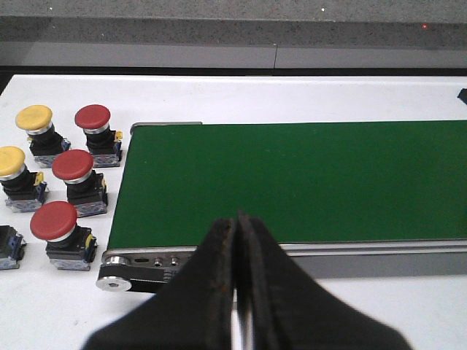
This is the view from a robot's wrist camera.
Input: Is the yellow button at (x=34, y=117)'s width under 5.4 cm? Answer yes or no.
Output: Yes.
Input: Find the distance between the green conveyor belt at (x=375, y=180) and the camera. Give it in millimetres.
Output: Around 351 mm.
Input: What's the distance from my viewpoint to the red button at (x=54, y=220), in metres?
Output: Around 0.310 m.
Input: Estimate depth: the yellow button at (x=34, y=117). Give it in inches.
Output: Around 15.5 in.
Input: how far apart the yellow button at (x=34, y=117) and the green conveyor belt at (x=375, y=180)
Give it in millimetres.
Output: Around 364 mm.
